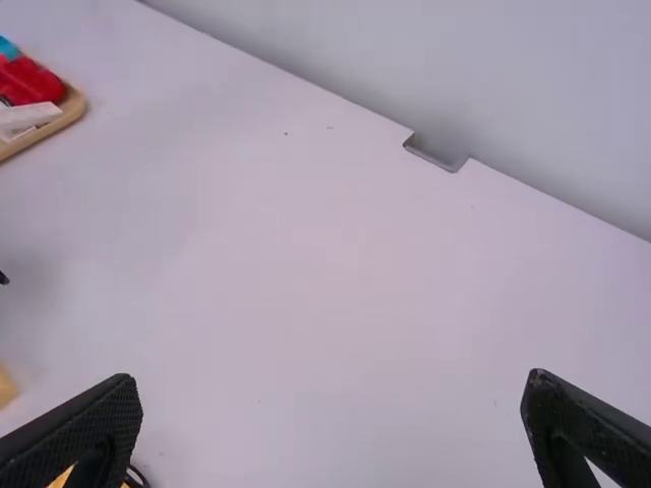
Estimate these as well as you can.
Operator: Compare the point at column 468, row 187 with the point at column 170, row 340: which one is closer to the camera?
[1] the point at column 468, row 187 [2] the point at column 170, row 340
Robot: [2]
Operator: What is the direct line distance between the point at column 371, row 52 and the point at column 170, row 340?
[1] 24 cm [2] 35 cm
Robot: [2]
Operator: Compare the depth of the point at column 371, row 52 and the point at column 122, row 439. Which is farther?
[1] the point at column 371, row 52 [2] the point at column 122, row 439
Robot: [1]
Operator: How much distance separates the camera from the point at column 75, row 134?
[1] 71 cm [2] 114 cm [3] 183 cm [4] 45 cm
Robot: [4]
